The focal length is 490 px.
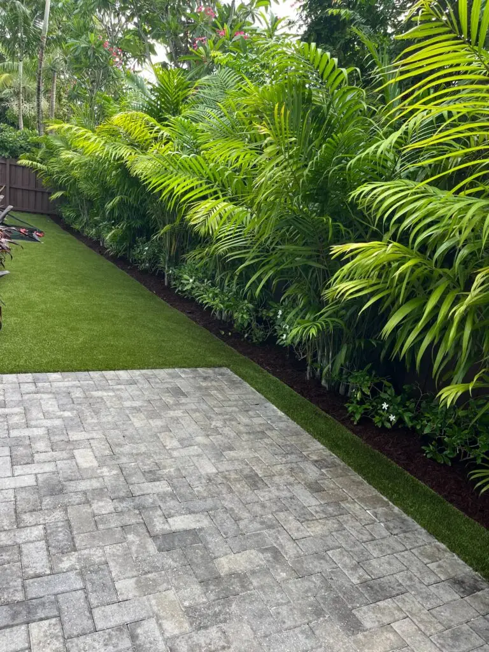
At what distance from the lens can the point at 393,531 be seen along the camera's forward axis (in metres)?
2.43

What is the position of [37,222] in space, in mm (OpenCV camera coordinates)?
(-5010, -2501, 11828)

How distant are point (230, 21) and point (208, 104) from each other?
5.09 m

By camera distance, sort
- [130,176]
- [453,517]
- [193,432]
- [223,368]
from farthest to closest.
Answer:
[130,176], [223,368], [193,432], [453,517]

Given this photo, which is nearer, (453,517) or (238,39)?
(453,517)

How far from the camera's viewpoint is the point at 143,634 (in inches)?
64.9

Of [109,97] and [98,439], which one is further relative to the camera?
[109,97]

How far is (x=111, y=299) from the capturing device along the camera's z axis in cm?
616

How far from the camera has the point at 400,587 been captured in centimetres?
204

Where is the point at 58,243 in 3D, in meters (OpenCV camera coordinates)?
(-3.61, -1.60, 9.51)

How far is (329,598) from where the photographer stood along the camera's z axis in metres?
1.92

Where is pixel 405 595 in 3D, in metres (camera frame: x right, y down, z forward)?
(0.66, 1.10, 2.00)

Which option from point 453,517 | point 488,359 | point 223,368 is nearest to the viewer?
point 488,359

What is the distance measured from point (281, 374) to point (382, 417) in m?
1.25

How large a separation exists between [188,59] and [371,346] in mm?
6288

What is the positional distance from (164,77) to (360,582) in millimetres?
6077

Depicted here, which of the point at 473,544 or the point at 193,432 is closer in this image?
the point at 473,544

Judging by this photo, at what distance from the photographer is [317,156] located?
10.2ft

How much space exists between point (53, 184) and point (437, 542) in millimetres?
12300

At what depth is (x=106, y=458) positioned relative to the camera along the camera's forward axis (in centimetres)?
271

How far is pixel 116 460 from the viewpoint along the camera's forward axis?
106 inches

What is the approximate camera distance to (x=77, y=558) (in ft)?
6.40

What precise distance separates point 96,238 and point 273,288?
663cm
